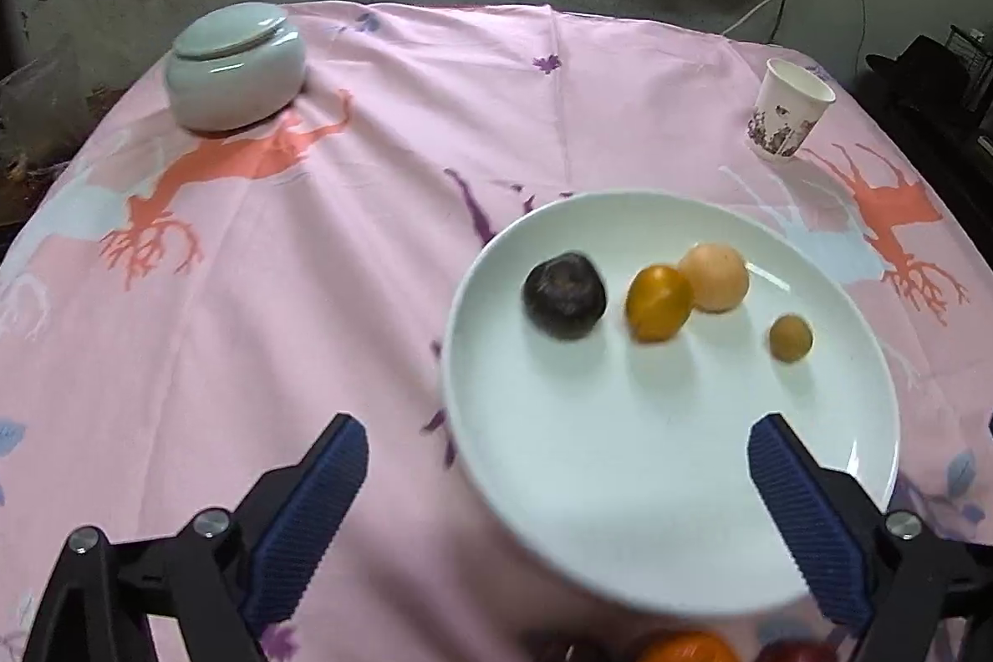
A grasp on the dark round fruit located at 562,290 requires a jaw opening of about 4.3 cm.
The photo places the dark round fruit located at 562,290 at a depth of 27.3 cm.
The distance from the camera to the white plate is 24.1 cm.
